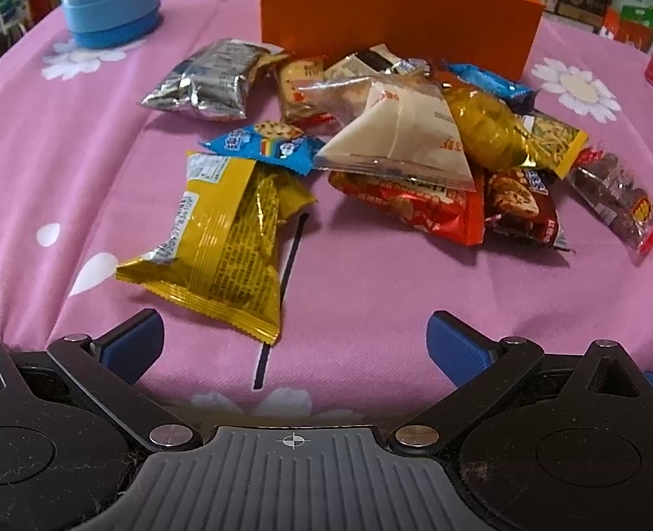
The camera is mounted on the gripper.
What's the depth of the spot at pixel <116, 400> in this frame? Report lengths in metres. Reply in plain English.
The depth of the spot at pixel <116, 400> is 0.07 m.
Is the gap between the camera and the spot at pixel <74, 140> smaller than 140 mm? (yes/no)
no
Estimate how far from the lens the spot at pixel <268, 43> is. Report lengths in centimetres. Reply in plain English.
The depth of the spot at pixel <268, 43> is 35 cm.
